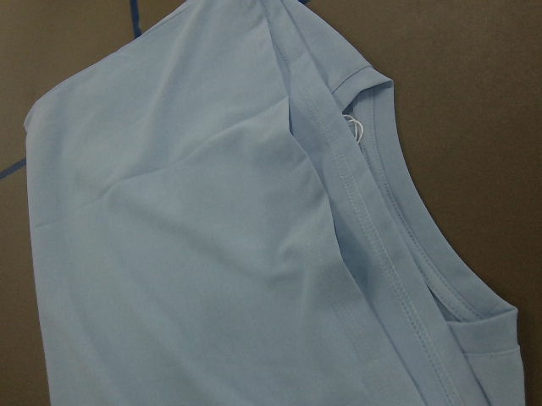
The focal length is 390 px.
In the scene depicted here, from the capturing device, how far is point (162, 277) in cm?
32.3

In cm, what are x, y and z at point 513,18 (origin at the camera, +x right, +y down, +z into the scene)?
(15.1, -11.5, 24.4)

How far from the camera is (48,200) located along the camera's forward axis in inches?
16.08

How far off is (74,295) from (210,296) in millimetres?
152

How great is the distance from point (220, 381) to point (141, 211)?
0.526ft

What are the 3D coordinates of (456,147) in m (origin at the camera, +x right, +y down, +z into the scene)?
(0.114, -0.034, 0.242)

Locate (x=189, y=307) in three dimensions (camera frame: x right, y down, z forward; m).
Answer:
(-0.064, 0.082, 0.305)

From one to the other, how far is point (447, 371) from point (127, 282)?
25.5 centimetres

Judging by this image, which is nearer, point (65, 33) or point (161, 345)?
point (161, 345)

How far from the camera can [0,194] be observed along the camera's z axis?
1.515 ft

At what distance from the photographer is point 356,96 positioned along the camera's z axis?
280mm

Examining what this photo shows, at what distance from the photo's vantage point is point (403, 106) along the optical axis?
0.865 ft

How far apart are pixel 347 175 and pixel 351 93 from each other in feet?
0.204

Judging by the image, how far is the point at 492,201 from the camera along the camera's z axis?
0.227 metres

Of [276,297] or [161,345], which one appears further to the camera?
[161,345]

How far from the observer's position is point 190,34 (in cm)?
37.4

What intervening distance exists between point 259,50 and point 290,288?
198 millimetres

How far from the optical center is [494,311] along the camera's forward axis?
214 millimetres

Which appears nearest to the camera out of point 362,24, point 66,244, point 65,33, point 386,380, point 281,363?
point 386,380

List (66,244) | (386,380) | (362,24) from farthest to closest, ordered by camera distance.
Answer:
(66,244) > (362,24) > (386,380)

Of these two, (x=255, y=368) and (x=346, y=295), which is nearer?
(x=346, y=295)

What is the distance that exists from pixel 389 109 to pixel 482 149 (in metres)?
0.064

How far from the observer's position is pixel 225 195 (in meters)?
0.312
